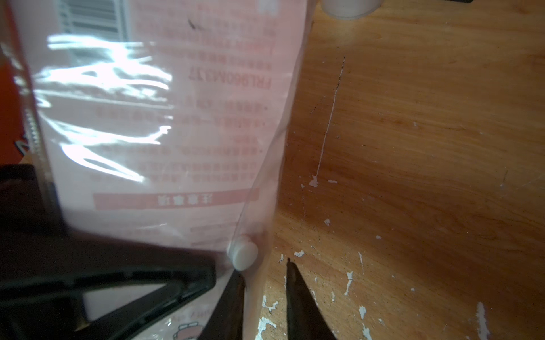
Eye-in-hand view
depth check: the point at (257, 67) beyond the point at (303, 205)? Answer: Nope.
How far from the camera would you say the point at (275, 290) is? Report lengths in inches. Answer: About 8.0 in.
Range to the point at (334, 271)? Report lengths in inches. Answer: About 7.6 in.
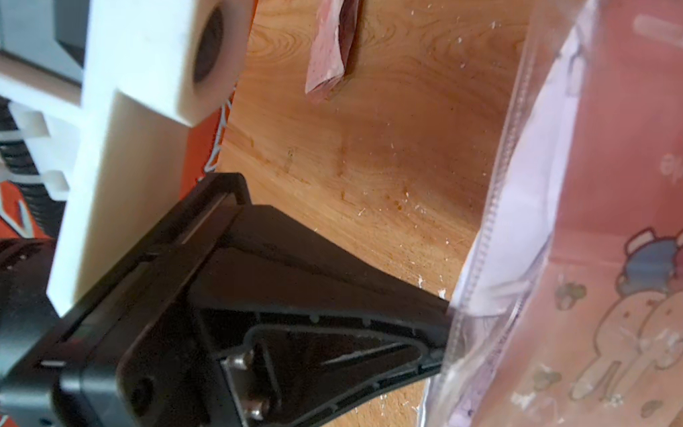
depth check: the point at (233, 56) beyond the point at (416, 80)? Answer: Nope.
How far from the camera would you say the point at (296, 283) is? Report lengths in inches. Answer: About 5.2 in.
Range to the point at (362, 219)? Report lengths in inches. Answer: About 13.4 in.
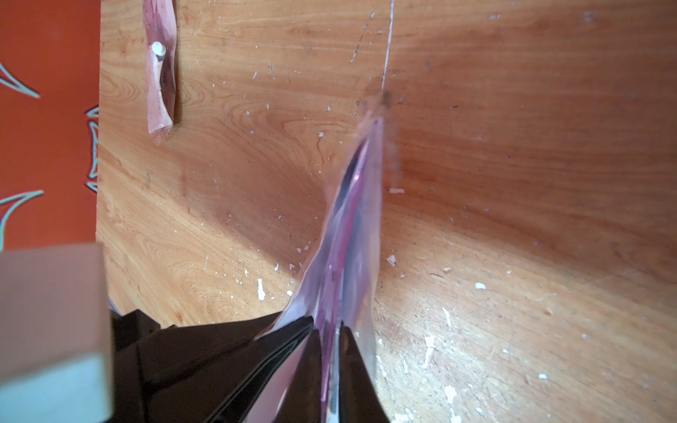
depth check: the point at (289, 406) beyond the point at (416, 188)? Answer: Nope.
How far from the camera would you say the point at (300, 75) is? Report lengths in inches. Answer: About 7.5 in.
Range to the point at (502, 388)? Report lengths in inches. Answer: About 5.1 in.
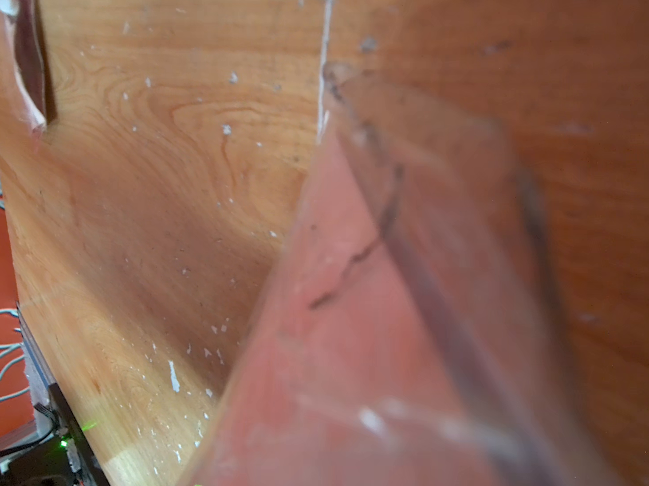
depth check: the point at (552, 206) beyond the point at (159, 483)? Answer: Nope.
How far from the camera would you say the point at (265, 207) is? Report lengths in inches. Answer: About 4.4 in.
Range to the point at (309, 179)? Report lengths in inches. Answer: About 3.9 in.
